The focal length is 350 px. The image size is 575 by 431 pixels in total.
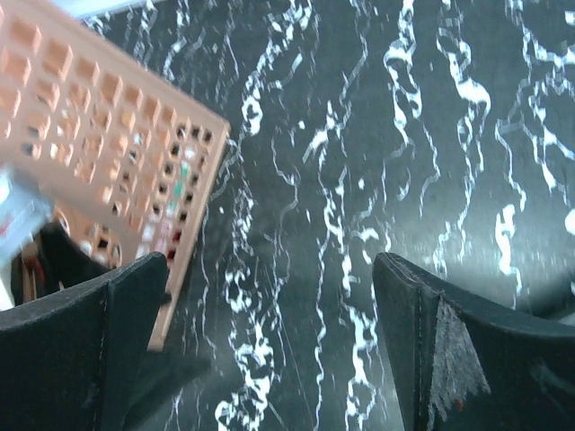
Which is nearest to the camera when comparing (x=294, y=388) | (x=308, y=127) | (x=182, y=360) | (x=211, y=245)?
(x=182, y=360)

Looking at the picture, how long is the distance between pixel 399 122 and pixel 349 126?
46 millimetres

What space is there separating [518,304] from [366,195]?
149mm

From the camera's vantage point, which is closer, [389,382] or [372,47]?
[389,382]

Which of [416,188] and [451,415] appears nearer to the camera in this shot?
[451,415]

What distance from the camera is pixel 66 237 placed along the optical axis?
9.95 inches

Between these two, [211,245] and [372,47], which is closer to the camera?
[372,47]

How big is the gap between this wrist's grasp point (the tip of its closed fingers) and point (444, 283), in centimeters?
7.0

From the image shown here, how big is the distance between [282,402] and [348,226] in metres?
0.18

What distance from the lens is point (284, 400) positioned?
0.33 metres

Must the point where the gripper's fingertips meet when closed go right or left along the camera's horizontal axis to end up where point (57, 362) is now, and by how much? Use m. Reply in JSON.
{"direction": "left", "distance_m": 0.042}

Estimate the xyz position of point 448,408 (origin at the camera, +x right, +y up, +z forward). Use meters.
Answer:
(0.039, -0.046, 0.085)

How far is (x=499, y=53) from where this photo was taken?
0.30 m

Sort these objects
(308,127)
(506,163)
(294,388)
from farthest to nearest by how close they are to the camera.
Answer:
(308,127), (294,388), (506,163)

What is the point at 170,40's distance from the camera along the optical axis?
0.46 meters

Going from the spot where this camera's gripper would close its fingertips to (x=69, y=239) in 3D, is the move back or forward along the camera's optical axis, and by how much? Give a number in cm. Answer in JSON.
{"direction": "forward", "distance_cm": 10.5}

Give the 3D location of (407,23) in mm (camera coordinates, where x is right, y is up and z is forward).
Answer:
(114, 186, 333)

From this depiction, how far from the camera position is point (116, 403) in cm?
10.3

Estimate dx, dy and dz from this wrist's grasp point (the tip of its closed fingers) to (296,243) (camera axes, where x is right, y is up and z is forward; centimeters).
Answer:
(1.7, -0.8, 19.9)

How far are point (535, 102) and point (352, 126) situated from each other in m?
0.15

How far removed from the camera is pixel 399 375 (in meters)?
0.12

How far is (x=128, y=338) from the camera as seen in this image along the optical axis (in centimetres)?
11.0

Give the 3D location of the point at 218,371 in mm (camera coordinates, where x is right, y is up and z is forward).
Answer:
(-72, -158, 364)

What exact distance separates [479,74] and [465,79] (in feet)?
0.04

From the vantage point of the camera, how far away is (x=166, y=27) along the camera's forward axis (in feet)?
1.53

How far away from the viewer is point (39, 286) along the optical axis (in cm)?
21.9

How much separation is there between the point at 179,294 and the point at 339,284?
0.608 feet
